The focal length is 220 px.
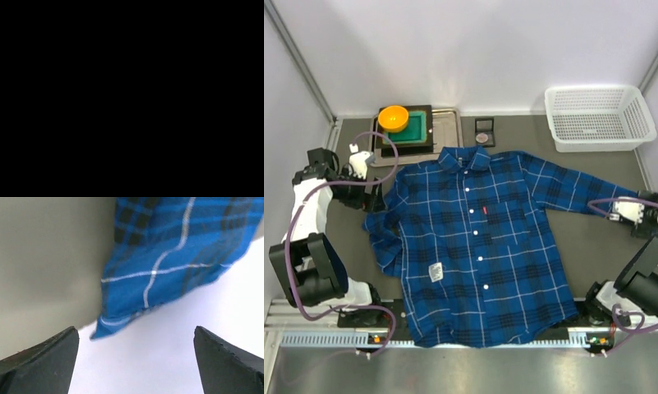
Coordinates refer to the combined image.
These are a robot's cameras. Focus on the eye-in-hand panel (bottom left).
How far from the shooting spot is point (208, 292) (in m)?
0.231

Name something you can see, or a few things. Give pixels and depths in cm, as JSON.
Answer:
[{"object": "sleeve cuff", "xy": [179, 249], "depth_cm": 15.1}]

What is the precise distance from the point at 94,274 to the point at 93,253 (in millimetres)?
18

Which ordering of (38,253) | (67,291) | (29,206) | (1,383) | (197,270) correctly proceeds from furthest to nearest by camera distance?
(197,270), (67,291), (38,253), (29,206), (1,383)

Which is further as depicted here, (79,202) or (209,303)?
(209,303)

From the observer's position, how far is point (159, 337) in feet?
0.758

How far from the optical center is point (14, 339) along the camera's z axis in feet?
0.571

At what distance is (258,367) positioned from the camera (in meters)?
0.078

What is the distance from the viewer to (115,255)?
0.484 ft

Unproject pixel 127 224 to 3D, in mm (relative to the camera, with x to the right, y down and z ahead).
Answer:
(-2, -42, 131)

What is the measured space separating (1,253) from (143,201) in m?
0.082

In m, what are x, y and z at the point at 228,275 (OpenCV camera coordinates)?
(0.105, -0.022, 0.231)

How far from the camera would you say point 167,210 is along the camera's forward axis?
4.88 inches

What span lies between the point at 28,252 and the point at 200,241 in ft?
0.361

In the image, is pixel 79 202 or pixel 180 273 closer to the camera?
pixel 79 202

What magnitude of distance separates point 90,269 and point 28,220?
0.050 meters

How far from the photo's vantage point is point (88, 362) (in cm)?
23.2

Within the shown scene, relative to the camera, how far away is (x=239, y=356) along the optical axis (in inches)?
3.58
